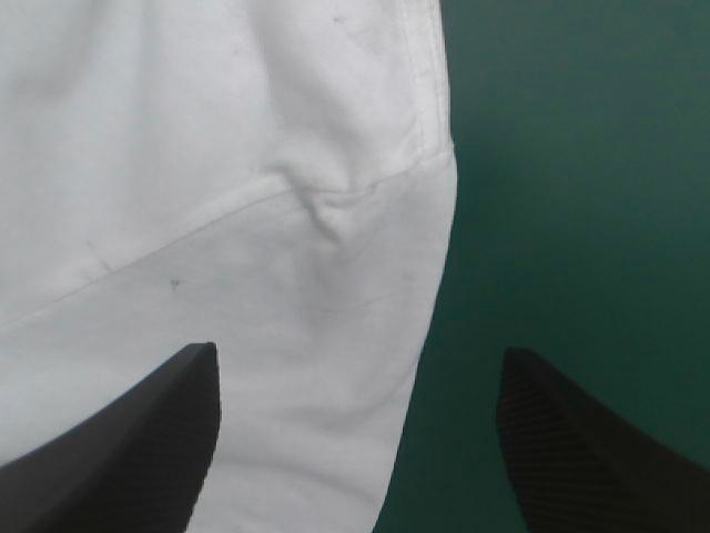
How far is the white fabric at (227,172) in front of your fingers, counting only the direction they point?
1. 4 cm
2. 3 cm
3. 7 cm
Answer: 3
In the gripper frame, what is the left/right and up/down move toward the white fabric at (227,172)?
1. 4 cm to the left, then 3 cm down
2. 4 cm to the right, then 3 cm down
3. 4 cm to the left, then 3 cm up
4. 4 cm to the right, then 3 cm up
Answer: 3
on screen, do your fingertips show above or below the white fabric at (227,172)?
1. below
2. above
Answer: 1
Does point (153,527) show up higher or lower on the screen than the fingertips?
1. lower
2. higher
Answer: 1
